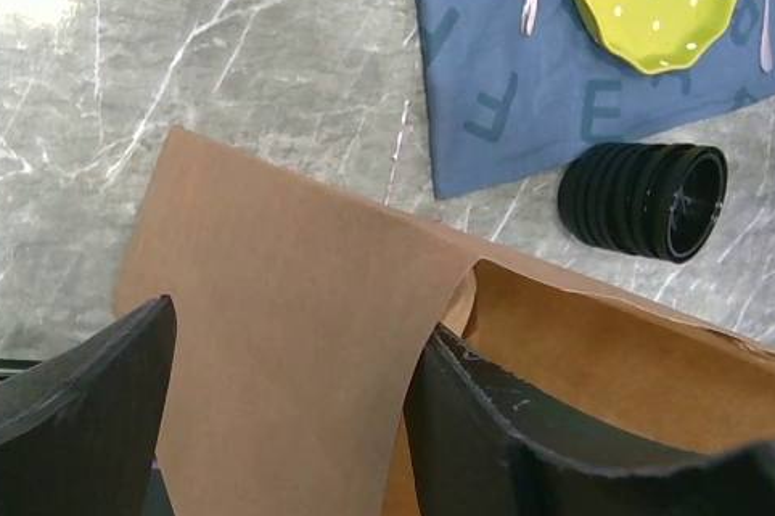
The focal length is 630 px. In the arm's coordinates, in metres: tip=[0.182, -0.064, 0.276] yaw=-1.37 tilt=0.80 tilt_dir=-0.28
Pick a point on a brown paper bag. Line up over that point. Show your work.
Brown paper bag: at (309, 290)
Going straight down, the gripper lands at: (117, 190)
Error right in the image ≈ 0.012 m
Error up in the image ≈ 0.001 m
Image right, in the arm's axes = (cos(yaw), sin(yaw)) = (cos(-1.37), sin(-1.37)) = (0.199, -0.980)
Image up, in the arm's axes = (-sin(yaw), cos(yaw)) = (0.980, 0.199)
Move = error right × image right + error up × image up = 0.012 × (0.199, -0.980) + 0.001 × (0.980, 0.199) = (0.003, -0.012) m
Target = tip + move = (0.182, -0.064) + (0.003, -0.012) = (0.185, -0.076) m
Distance to move = √(0.003² + (-0.012)²) = 0.012 m
Lined up before the move (within 0.02 m)? 0.012 < 0.02, so yes
